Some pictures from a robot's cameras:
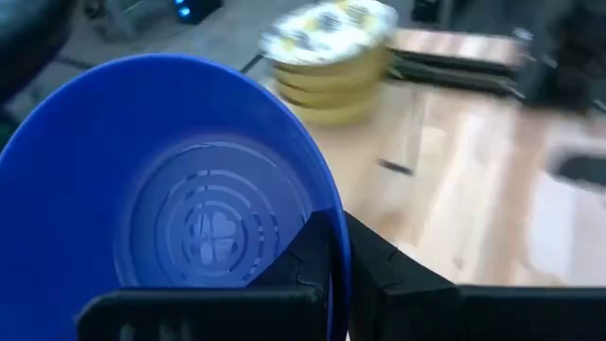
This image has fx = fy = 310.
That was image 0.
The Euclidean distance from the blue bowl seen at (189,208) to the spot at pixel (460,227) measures 14.4 inches.
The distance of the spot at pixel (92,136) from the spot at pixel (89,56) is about 151.5 inches.
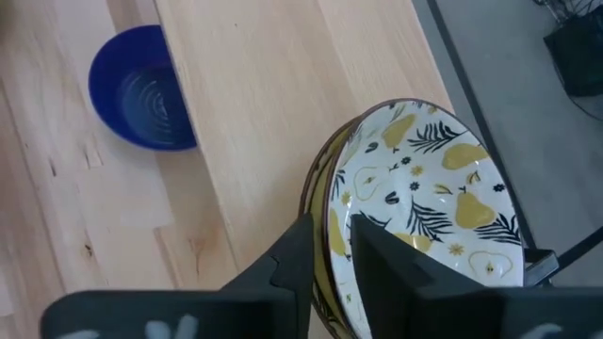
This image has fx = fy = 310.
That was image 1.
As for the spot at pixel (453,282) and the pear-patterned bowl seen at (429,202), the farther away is the pear-patterned bowl seen at (429,202).
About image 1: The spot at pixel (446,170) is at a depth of 6.3 inches.
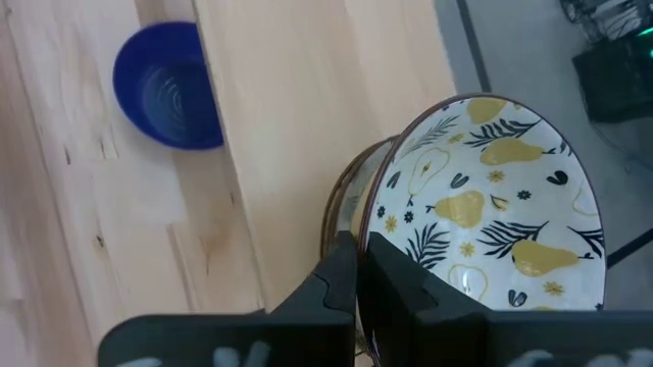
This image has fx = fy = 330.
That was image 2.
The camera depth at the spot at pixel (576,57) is 78.8 inches.
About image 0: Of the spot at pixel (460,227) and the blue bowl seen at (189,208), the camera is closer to the blue bowl seen at (189,208).
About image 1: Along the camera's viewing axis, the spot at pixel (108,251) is 10.3 inches out.
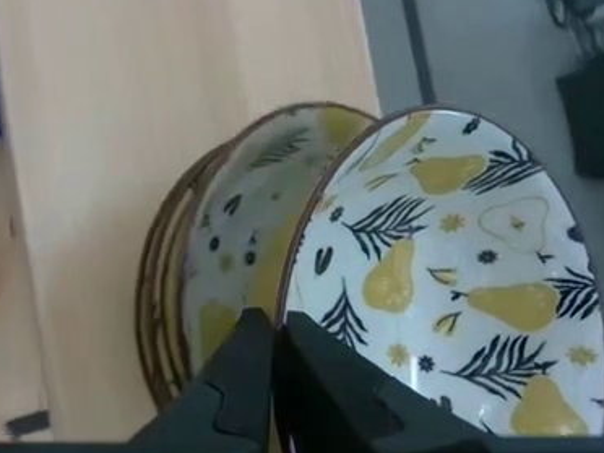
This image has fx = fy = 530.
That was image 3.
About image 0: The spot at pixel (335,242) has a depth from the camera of 3.5 inches.
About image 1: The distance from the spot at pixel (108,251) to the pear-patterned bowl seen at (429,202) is 10.2 inches.
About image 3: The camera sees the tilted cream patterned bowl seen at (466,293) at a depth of 6.8 inches.
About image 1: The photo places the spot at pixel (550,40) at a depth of 74.5 inches.
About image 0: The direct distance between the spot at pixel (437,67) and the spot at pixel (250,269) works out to 23.2 inches.
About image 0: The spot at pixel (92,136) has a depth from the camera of 5.0 inches.
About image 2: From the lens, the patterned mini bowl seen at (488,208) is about 6.2 inches away.
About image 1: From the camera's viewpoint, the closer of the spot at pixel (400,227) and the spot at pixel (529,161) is the spot at pixel (400,227).
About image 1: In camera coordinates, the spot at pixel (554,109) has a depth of 70.2 inches.
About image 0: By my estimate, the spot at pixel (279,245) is 5.3 inches from the camera.
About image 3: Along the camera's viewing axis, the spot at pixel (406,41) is 70.4 inches out.
